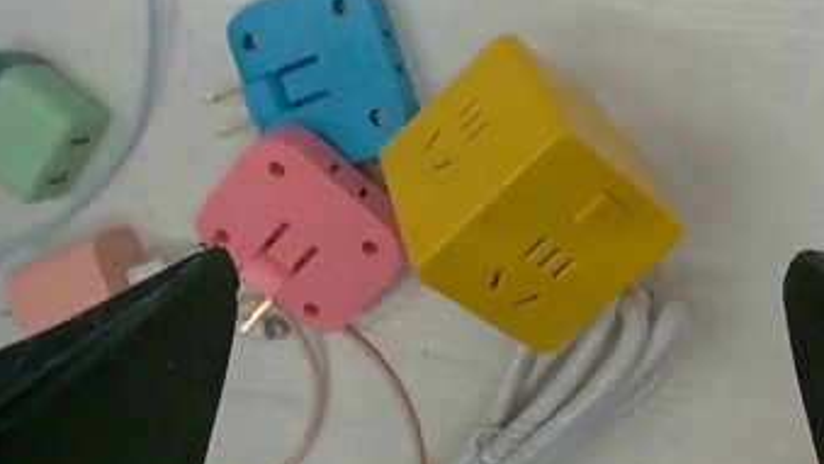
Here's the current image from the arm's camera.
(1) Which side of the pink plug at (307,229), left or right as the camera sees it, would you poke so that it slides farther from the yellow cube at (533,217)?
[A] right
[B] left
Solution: A
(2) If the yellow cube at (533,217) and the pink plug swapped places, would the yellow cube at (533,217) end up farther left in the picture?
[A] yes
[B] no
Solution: A
